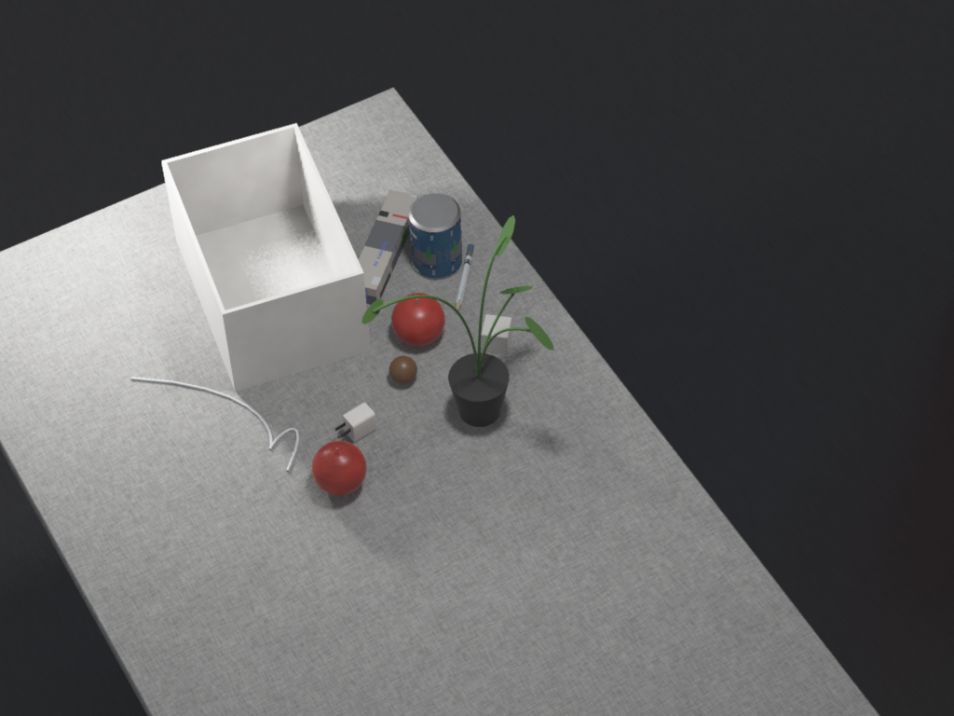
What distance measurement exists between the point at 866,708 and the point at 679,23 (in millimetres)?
2107

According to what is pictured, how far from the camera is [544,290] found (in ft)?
11.191

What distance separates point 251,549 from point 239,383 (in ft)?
0.883

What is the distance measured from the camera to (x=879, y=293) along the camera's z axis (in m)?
4.325

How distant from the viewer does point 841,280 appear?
14.258ft

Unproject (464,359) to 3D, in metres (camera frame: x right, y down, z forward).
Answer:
(-0.017, 0.002, 3.241)

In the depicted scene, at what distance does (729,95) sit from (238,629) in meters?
1.967

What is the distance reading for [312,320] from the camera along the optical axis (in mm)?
3253

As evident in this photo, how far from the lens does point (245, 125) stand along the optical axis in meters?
4.618

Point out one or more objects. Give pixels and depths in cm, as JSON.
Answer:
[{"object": "pencil", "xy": [464, 276], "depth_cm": 341.9}, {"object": "ball", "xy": [402, 369], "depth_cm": 328.1}]

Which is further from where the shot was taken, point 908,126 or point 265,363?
point 908,126

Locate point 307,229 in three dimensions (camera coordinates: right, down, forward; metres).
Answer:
(-0.249, -0.189, 3.488)

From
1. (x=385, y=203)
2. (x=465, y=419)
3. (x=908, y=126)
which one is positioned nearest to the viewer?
(x=465, y=419)

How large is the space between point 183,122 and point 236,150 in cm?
127.7

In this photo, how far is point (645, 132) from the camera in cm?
458.4

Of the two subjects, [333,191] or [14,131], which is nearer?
[333,191]

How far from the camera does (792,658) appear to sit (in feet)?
9.927

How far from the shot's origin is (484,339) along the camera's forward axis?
3.323 meters
